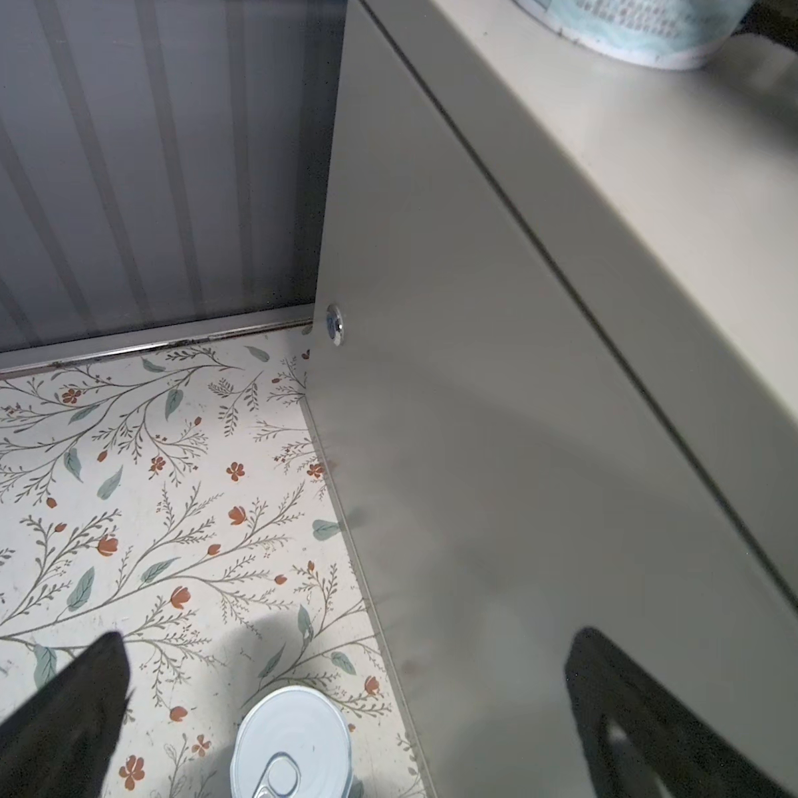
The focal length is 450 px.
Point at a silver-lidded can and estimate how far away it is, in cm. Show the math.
Location: (292, 739)
Opposite edges: (235, 741), (351, 741)
Size in the image = 351 - 235 = 116 px
Actual size ~ 7.2 cm
Depth = focal length * actual size / size in the image = 450 * 7.2 / 116 = 27.9 cm
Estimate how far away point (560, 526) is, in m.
0.134
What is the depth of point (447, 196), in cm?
15.1
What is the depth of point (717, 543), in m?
0.089
